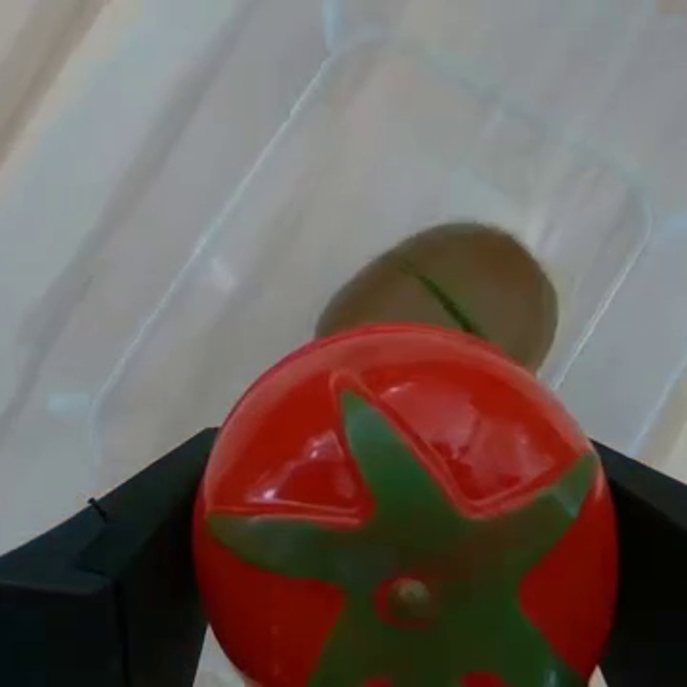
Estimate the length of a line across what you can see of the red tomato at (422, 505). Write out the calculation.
True span ~ 4.9 cm
Edges: (195, 505), (611, 505)
Span in pixels = 611 - 195 = 416 px
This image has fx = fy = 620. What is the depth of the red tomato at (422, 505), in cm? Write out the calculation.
Depth = focal length * true span / span in pixels = 620 * 4.9 / 416 = 7.3 cm
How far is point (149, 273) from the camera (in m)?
0.201
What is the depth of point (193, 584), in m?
0.081
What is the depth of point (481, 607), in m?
0.065
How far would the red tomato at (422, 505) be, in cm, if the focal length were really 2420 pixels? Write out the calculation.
Depth = focal length * true span / span in pixels = 2420 * 4.9 / 416 = 28.5 cm
